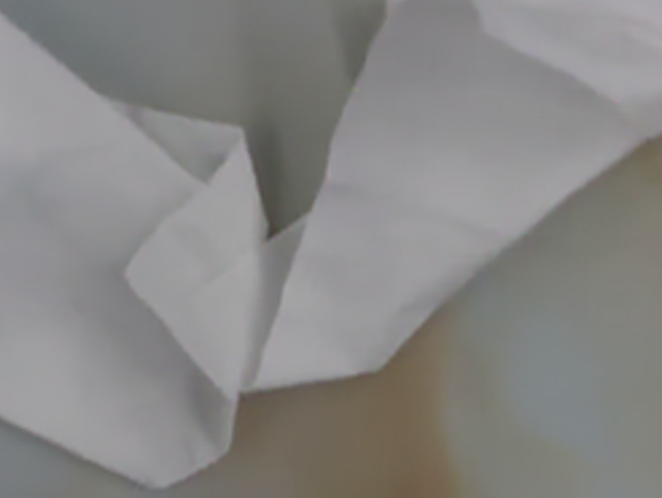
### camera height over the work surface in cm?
approx. 34.0 centimeters

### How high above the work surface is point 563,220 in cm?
approx. 0.0 centimeters

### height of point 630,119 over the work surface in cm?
approx. 1.8 centimeters

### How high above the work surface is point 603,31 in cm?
approx. 1.8 centimeters

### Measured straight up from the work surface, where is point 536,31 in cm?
approx. 2.6 centimeters

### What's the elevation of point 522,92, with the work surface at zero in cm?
approx. 2.7 centimeters

